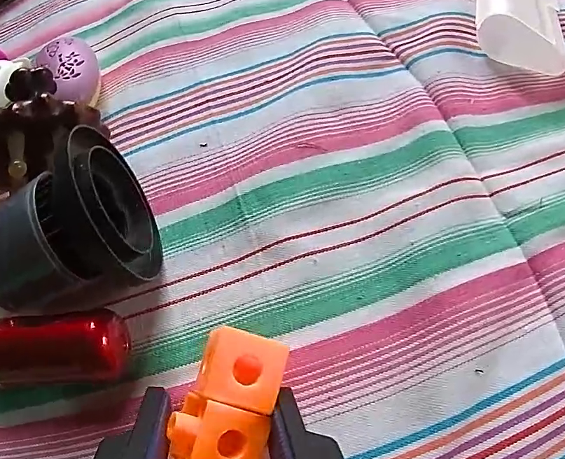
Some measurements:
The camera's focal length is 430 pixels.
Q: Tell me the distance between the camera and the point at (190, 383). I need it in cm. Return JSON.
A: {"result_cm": 13.1}
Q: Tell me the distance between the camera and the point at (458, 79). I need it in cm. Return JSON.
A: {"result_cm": 19.1}
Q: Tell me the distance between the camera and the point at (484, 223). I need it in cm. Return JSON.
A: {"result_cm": 15.2}
